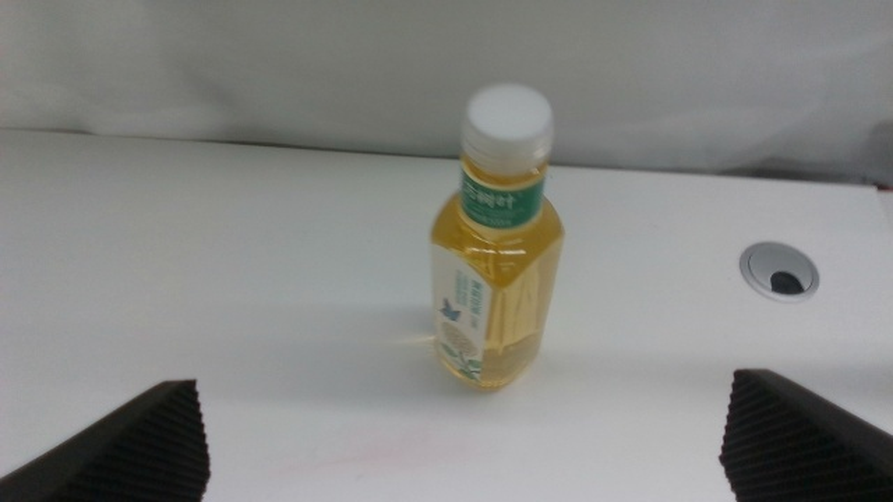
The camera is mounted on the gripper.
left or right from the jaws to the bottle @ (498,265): Right
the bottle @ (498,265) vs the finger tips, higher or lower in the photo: Higher
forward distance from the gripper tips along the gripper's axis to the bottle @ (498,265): 0.184 m
